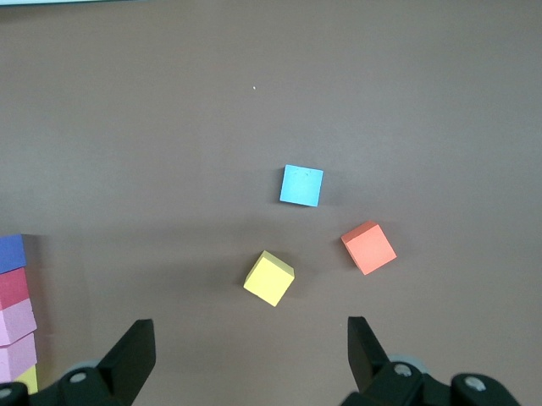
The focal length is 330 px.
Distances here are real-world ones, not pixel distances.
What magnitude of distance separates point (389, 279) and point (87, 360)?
1.904 ft

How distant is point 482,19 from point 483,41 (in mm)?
37

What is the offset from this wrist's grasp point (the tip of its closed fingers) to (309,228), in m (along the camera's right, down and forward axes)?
(0.076, -0.016, 0.422)

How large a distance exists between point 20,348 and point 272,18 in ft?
2.398

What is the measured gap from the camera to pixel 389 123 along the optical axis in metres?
0.572

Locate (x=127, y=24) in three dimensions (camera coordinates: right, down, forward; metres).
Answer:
(-0.257, -0.317, 0.572)

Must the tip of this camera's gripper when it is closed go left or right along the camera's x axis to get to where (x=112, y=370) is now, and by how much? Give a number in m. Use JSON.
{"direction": "left", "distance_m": 0.045}

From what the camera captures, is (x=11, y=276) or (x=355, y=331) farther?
(x=11, y=276)

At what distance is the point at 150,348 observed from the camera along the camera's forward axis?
14.6 cm

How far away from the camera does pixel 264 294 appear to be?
21.05 inches

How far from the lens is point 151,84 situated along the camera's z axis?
576 millimetres

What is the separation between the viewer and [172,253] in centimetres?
59.4

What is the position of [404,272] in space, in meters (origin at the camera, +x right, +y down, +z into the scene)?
(0.236, 0.124, 0.588)

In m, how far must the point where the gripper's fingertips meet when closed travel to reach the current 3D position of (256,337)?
0.475

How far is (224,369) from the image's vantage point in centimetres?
60.6

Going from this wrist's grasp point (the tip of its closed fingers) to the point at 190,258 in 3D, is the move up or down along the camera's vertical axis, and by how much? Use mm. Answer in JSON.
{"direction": "down", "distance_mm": 38}

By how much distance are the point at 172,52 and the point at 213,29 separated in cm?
8.4

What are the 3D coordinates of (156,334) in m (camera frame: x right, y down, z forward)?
(-0.217, 0.242, 0.604)

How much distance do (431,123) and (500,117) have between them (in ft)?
0.398

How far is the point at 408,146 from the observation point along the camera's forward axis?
0.574m

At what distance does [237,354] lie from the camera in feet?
1.980

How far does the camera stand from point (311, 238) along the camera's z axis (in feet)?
1.926

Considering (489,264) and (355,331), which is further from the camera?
(489,264)

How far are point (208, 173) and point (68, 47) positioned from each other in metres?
0.336
